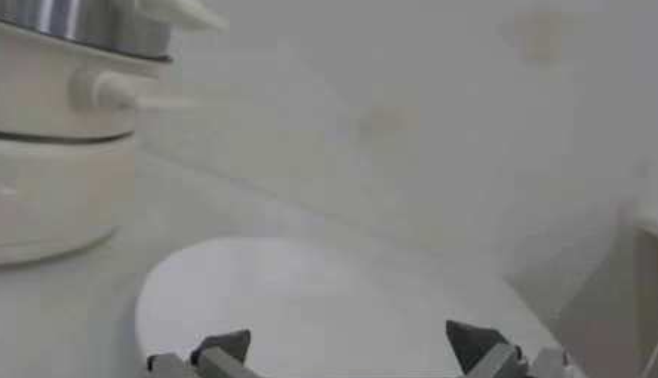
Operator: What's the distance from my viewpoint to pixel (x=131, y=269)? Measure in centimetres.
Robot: That's 36.6 centimetres.
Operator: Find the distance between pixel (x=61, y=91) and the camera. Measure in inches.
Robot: Somewhere near 11.1 inches.
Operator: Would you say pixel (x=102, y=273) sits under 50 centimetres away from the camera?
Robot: Yep.
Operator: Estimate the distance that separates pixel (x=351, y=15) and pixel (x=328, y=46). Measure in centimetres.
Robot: Somewhere around 4.9 centimetres.
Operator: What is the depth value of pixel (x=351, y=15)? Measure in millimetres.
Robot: Maybe 645 millimetres.
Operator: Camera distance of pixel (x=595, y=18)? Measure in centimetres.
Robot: Depth: 64.9 centimetres.
